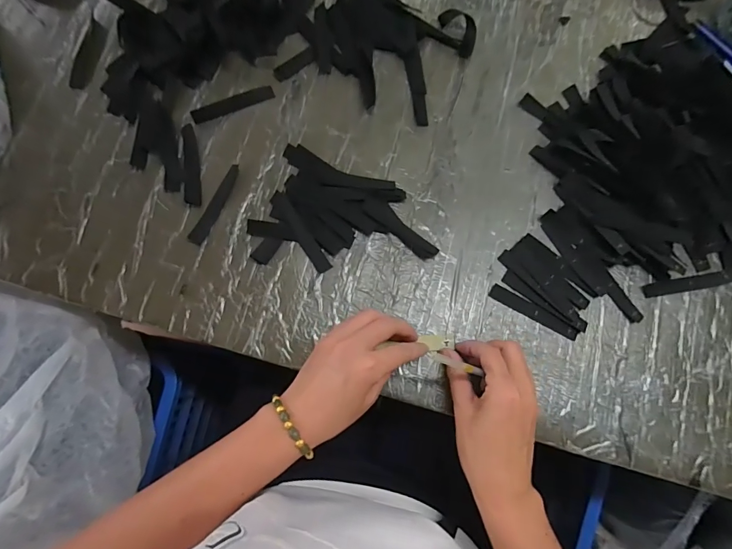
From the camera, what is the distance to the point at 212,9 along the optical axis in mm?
439

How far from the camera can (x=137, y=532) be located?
0.929 feet

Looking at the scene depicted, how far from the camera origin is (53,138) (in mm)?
419

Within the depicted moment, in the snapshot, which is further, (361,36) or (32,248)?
(361,36)

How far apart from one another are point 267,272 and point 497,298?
0.232 meters

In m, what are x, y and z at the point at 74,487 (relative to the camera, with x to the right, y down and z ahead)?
(-0.278, 0.203, 0.377)

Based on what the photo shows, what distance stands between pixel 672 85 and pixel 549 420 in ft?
1.257

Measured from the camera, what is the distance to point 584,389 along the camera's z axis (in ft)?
1.232

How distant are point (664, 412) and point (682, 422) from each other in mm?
18

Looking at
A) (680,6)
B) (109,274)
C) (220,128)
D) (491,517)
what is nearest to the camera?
(491,517)

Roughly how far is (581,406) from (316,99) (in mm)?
417

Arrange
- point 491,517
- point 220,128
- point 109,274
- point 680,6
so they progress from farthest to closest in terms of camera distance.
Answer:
point 680,6 > point 220,128 > point 109,274 > point 491,517

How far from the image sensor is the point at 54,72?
44.0cm

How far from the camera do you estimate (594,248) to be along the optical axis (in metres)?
0.408

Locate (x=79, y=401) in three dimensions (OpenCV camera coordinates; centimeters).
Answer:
(-28.1, 12.5, 38.8)

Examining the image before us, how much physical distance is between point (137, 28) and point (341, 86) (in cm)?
23.0

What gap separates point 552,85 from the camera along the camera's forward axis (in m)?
0.454

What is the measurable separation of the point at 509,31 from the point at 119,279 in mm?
511

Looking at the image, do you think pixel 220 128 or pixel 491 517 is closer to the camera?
pixel 491 517

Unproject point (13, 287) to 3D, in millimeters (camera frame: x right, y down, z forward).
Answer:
(-346, 12, 388)

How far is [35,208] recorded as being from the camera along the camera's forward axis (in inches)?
15.96

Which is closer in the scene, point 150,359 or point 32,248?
point 32,248

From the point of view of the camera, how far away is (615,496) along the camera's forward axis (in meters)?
0.534
